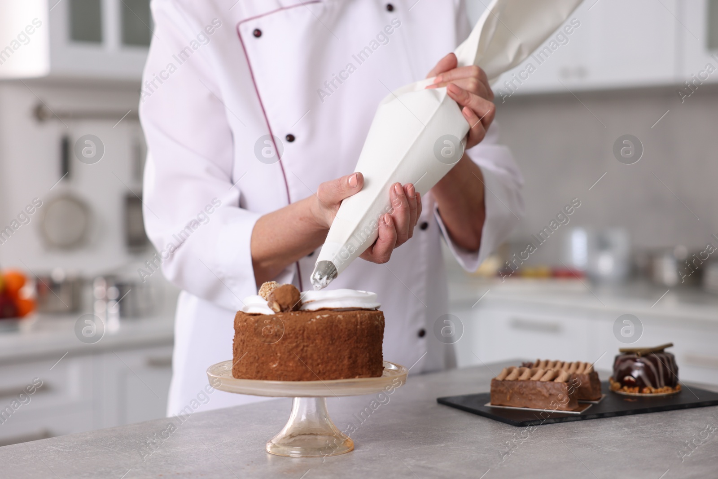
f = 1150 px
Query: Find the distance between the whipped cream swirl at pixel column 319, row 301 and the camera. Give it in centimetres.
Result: 121.9 centimetres
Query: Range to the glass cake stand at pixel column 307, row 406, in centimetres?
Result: 123.5 centimetres
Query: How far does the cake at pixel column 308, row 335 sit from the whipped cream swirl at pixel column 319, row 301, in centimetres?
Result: 4.2 centimetres
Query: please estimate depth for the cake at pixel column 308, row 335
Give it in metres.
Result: 1.197 metres
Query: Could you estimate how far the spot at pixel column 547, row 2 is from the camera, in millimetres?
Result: 1501 millimetres
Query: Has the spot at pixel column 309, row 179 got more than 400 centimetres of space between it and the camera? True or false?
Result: False
